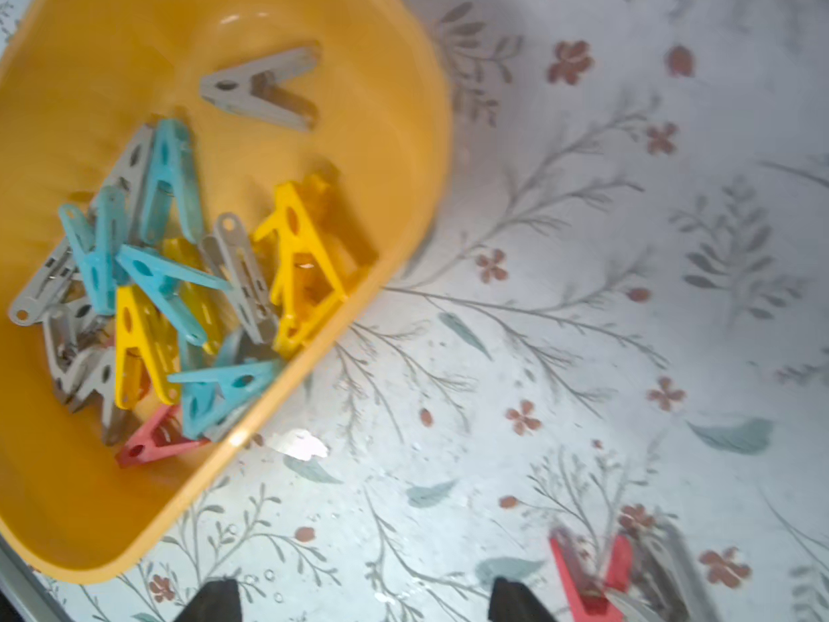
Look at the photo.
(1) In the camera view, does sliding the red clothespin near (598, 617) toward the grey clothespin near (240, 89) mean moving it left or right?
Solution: left
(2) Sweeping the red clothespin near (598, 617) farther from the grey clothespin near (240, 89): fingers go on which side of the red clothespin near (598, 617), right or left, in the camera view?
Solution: left
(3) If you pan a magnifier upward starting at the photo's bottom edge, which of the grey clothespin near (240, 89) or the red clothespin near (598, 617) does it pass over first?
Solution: the red clothespin
